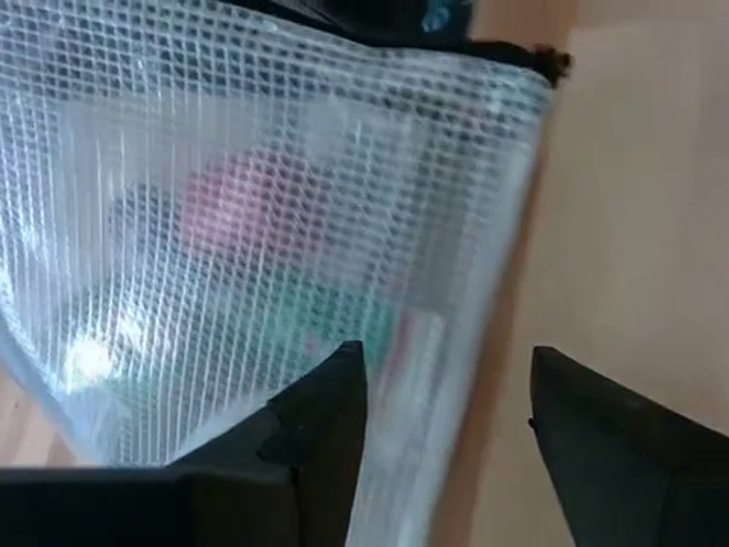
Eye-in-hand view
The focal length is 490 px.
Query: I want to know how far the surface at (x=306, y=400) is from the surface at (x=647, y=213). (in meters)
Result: I get 0.130 m.
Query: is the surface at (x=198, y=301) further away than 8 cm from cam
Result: Yep.
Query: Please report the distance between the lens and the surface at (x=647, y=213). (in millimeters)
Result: Close to 150 mm.
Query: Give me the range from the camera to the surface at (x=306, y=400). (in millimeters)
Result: Around 77 mm.
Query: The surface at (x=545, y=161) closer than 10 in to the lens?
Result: Yep.
